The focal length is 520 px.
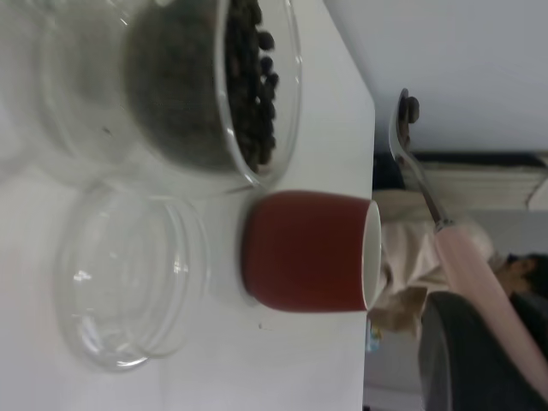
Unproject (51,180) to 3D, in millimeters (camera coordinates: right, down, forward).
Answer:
(-89, -12, 206)

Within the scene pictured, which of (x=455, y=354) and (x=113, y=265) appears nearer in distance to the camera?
(x=455, y=354)

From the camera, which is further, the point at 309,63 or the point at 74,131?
the point at 309,63

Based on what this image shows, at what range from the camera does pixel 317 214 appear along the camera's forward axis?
362mm

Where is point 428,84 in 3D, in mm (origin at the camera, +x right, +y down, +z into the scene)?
(231, -198, 820)

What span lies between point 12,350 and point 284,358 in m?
0.317

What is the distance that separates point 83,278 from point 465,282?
0.538 ft

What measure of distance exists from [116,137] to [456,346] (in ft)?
0.607

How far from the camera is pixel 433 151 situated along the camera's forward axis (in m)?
1.212

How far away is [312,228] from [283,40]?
0.150 meters

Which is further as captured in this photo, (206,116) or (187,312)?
(187,312)

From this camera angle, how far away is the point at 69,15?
207mm

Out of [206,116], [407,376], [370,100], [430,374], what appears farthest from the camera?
[407,376]

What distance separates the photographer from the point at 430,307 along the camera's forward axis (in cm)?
12.2

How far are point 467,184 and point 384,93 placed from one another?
50.5cm

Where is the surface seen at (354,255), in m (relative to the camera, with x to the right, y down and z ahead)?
(0.049, 0.029, 0.344)

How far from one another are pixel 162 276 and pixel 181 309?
3.1 centimetres

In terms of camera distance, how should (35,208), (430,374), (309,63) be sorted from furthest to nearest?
(309,63)
(35,208)
(430,374)

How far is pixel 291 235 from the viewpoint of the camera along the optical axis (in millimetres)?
359

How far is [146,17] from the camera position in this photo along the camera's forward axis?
0.184m

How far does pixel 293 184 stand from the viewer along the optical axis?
491 mm

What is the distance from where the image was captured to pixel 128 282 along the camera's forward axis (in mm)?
252

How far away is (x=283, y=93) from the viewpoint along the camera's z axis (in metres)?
0.238
